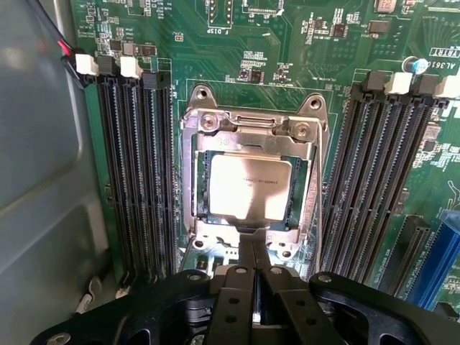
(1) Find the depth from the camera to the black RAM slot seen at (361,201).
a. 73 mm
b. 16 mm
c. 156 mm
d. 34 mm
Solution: c
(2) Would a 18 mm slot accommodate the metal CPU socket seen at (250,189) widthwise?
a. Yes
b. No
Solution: b
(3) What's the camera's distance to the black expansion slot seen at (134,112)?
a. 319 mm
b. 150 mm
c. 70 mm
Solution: b
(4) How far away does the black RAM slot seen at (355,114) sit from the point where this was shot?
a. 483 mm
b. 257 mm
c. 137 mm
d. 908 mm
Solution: c
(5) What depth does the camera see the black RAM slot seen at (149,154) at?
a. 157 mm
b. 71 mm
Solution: a
